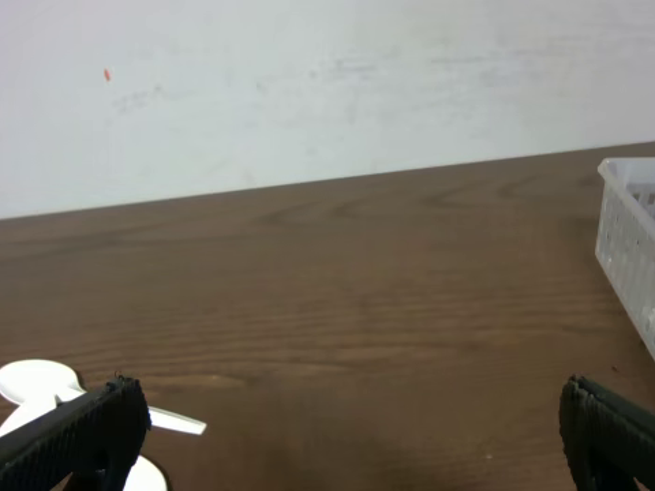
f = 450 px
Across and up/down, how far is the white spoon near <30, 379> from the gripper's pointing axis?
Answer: Left by 22.8 cm; down by 15.3 cm
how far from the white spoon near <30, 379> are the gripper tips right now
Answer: Roughly 32.3 cm
